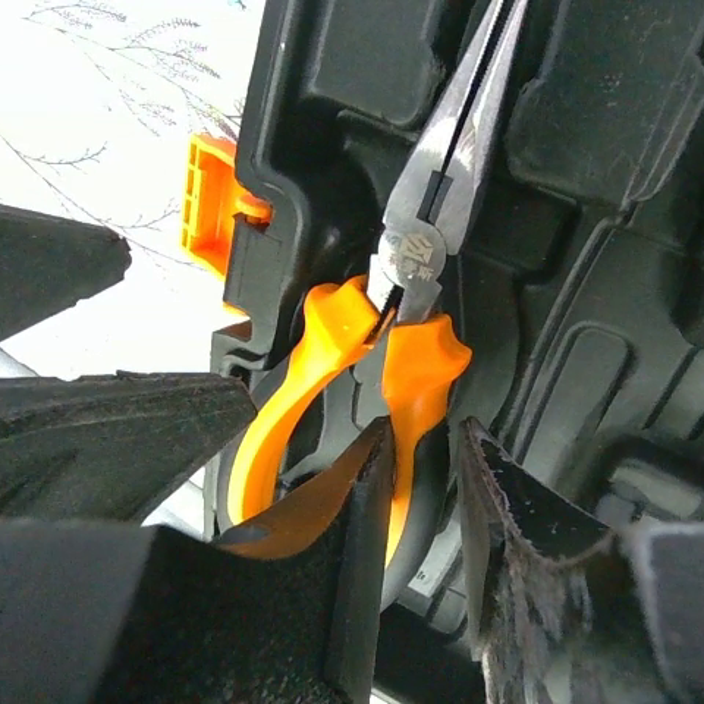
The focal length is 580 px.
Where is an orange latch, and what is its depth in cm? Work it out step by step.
Pixel: (214, 197)
Opposite edges: (219, 274), (234, 146)
Apparent size = √((234 - 219)² + (274 - 146)²) = 129 px
Actual size ≈ 3.8 cm
Distance = focal length × actual size / apparent size = 580 × 3.8 / 129 = 17.1 cm
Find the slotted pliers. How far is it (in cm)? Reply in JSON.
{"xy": [433, 201], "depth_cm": 12.5}
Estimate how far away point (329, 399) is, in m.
0.168
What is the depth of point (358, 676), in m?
0.071
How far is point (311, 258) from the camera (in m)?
0.139
